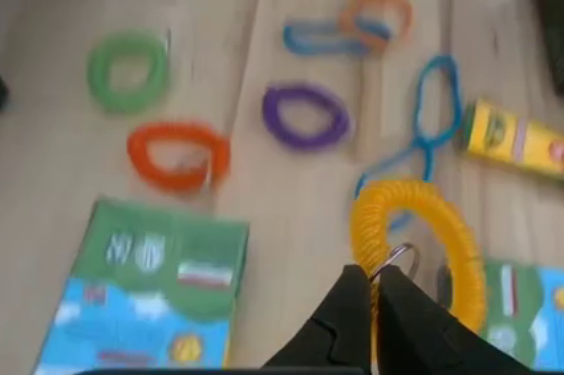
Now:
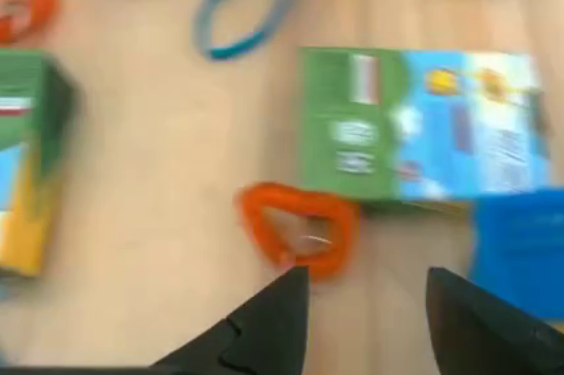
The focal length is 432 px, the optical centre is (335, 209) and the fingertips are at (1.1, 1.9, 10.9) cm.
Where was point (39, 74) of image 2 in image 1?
[240, 246]
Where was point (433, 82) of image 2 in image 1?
[560, 300]
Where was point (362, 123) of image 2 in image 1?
[508, 330]
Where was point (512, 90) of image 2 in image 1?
out of view
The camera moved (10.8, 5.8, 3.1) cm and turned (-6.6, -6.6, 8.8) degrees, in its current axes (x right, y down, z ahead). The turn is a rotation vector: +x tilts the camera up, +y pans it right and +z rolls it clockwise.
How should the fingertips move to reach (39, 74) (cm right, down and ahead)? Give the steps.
Match in image 1: (240, 246)
Lens distortion: small
Without the rotation = (240, 246) rotated by (6.6, 6.6, -8.8) degrees = (294, 206)
Parallax in x = 294 - 39 = 255 px
Pixels from centre = 294 - 335 = -41 px
Depth = (focal length · move right - pixels from centre · move ahead) / parallax = (432 · 10.8 - (-41) · 3.1) / 255 = (4665.6 - (-127.1)) / 255 = 4792.7 / 255 = 18.8 cm
Right of the camera ≈ -13.1 cm
Down from the camera ≈ -6.0 cm
From the fingertips = (right, down, depth) - fingertips = (-13.1, -6.0, 18.8) - (1.1, 1.9, 10.9) = (-14.2, -7.9, 7.9) cm
Between the fingers? no
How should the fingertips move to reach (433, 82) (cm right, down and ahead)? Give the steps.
Match in image 1: (560, 300)
Lens distortion: small
Without the rotation = (560, 300) rotated by (6.6, 6.6, -8.8) degrees = (632, 213)
Parallax in x = 632 - 433 = 199 px
Pixels from centre = 632 - 335 = 297 px
Depth = (focal length · move right - pixels from centre · move ahead) / parallax = (432 · 10.8 - 297 · 3.1) / 199 = (4665.6 - 920.7) / 199 = 3744.9 / 199 = 18.8 cm
Right of the camera = (x - centre x) · depth / focal length = (433 - 335) · 18.8 / 432 = 4.3 cm
Down from the camera = (y - centre y) · depth / focal length = (82 - 209) · 18.8 / 432 = -5.5 cm
From the fingertips = (right, down, depth) - fingertips = (4.3, -5.5, 18.8) - (1.1, 1.9, 10.9) = (3.2, -7.4, 7.9) cm
Between the fingers? no
